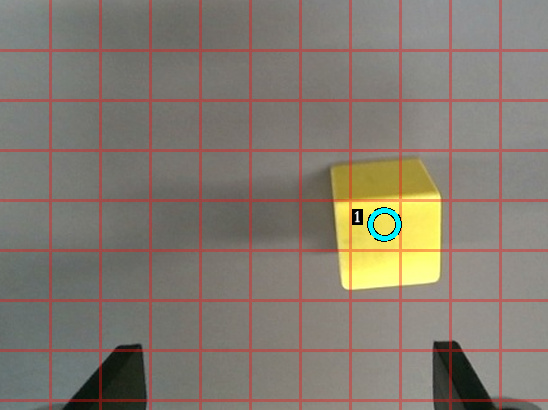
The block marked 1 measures 0.05 metres across.
